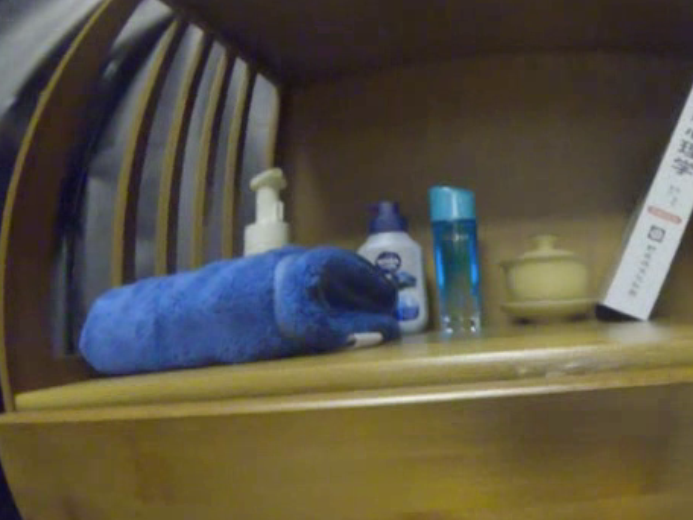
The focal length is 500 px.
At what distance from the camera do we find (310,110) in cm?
58.3

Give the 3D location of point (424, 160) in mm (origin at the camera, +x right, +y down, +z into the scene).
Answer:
(74, -121, 521)

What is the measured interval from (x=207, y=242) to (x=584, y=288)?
0.33 meters

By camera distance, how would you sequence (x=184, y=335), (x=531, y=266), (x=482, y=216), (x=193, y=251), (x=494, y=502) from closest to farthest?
(x=494, y=502) < (x=184, y=335) < (x=531, y=266) < (x=193, y=251) < (x=482, y=216)

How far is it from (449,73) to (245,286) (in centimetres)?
41.6

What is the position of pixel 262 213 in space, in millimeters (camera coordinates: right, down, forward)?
(-82, -53, 472)

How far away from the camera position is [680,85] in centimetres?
45.0

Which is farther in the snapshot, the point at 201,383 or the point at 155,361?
the point at 155,361

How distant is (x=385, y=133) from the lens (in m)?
0.54

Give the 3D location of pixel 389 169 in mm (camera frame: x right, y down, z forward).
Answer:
(39, -110, 532)

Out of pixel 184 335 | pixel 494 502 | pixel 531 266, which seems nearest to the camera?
pixel 494 502

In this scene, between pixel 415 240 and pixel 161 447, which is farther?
pixel 415 240

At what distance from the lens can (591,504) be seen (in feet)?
0.40

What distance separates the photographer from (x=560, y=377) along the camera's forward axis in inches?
5.50

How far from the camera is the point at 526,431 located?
13.5cm

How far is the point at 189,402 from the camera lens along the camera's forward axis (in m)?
0.19

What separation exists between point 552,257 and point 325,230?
255 millimetres

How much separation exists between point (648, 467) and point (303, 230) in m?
0.47

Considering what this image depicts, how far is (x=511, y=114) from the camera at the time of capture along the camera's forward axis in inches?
19.79

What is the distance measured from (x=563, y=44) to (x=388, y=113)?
0.693 ft

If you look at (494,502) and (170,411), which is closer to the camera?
(494,502)

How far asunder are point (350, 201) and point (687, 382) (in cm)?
44.6

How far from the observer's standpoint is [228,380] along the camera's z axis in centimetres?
18.6
